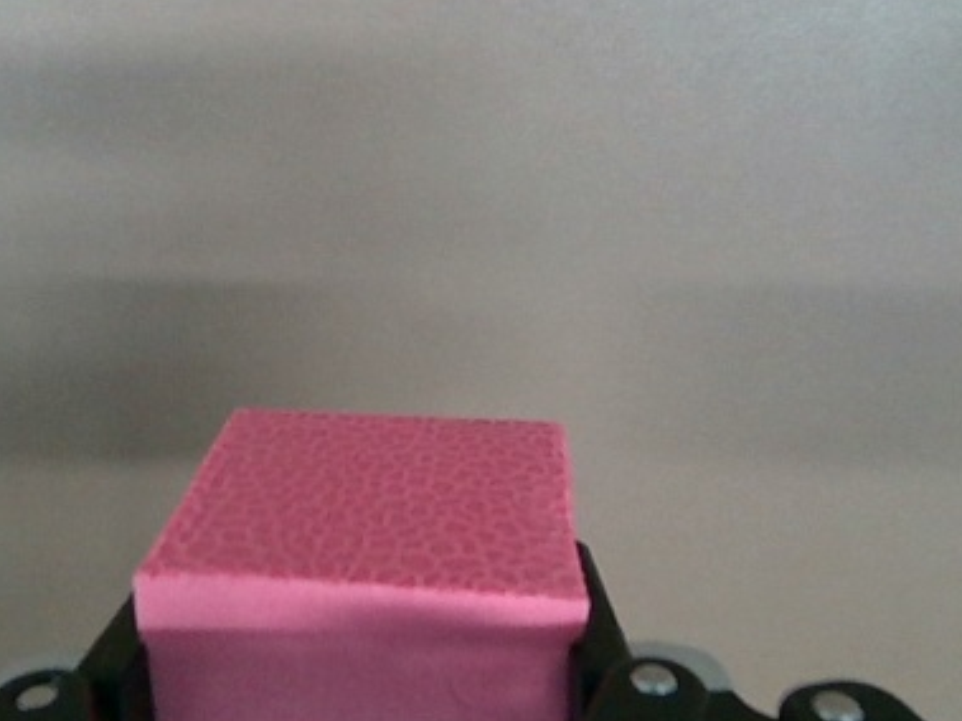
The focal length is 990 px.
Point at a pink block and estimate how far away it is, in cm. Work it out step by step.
Position in the image: (364, 595)
Edge pixels: (138, 620), (585, 620)
Size in pixels = 585 − 138 = 447 px
True size ≈ 5.8 cm
Distance from the camera = focal length × true size / size in pixels = 990 × 5.8 / 447 = 12.8 cm
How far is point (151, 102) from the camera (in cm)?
33.4
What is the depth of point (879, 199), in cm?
33.3
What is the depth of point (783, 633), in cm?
36.7
